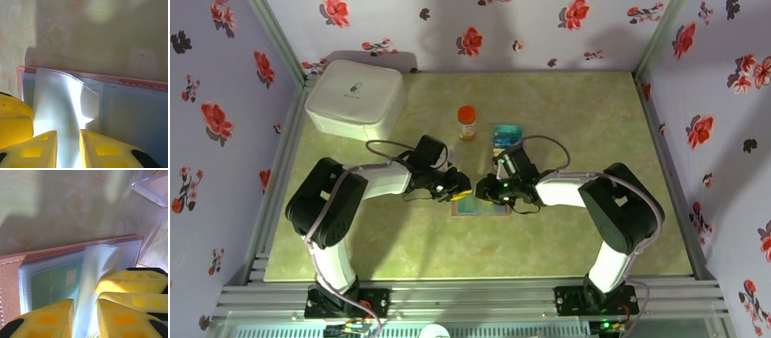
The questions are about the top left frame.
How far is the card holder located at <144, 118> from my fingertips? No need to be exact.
Roughly 5 cm.
